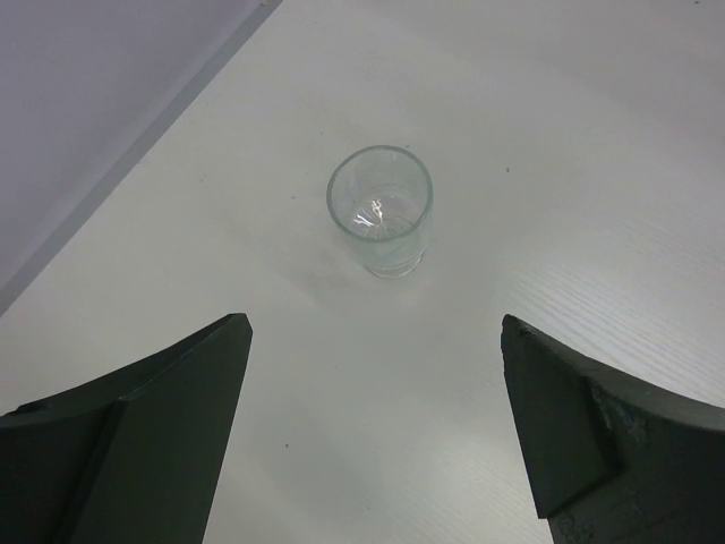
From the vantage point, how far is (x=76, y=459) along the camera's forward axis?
65 mm

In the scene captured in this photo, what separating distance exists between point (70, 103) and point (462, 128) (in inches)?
14.09

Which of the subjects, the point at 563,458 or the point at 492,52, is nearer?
the point at 563,458

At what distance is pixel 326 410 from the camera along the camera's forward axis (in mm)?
358

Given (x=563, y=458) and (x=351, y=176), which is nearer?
(x=563, y=458)

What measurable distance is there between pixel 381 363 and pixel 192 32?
386 mm

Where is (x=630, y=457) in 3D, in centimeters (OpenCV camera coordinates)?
(4.3, 3.0, 7.2)

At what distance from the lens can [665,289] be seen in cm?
34.9

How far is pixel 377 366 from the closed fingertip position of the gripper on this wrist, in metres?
0.22

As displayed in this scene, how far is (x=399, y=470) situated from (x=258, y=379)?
136mm

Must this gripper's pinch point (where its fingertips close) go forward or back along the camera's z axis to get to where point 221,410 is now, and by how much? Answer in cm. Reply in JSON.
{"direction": "back", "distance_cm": 2.4}

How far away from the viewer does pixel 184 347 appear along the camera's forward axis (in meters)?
0.11

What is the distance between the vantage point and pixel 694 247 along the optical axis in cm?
35.5

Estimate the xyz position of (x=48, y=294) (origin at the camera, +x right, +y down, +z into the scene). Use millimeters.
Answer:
(-307, 20, 419)

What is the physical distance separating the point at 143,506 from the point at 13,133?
1.377 ft

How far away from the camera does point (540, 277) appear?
1.196 feet

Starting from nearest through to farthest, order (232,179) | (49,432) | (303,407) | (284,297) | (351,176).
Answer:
(49,432), (351,176), (303,407), (284,297), (232,179)

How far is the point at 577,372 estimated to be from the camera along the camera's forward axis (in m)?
0.09

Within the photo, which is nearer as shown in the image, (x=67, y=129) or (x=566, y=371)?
(x=566, y=371)

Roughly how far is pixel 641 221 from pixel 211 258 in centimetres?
37.6

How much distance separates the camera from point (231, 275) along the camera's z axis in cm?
40.0

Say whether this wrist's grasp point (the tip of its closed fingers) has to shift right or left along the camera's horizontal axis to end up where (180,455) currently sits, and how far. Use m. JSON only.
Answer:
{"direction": "left", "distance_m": 0.043}

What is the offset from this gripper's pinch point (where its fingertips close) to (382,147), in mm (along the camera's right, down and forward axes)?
(8, -100, 139)

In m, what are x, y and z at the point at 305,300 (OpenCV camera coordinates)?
(-0.055, 0.024, 0.385)

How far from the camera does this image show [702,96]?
0.39m

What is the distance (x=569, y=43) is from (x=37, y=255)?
56.1cm

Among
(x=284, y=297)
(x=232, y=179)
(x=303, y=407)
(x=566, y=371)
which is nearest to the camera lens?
(x=566, y=371)
